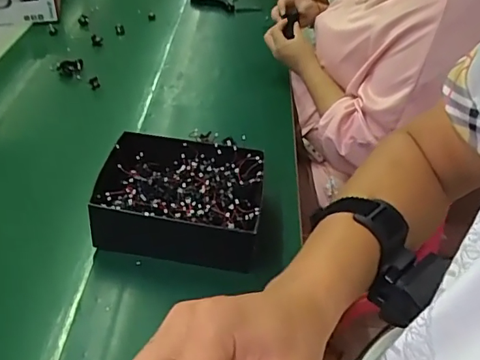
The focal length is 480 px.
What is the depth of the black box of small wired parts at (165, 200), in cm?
72.9
